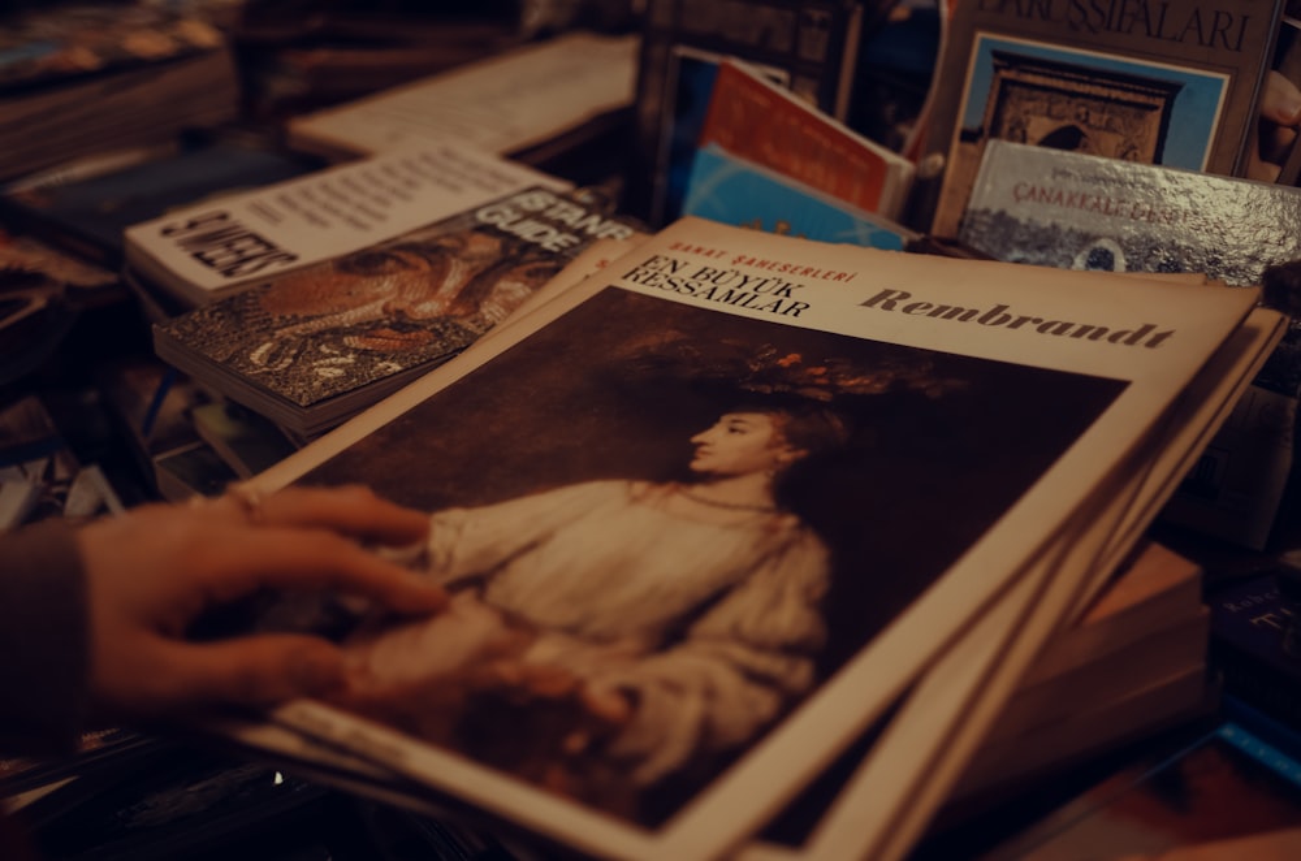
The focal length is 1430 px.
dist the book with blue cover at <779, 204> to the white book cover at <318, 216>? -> 21.9 centimeters
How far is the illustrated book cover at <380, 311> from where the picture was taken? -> 58.1 centimeters
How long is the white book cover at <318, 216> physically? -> 20.8 centimeters
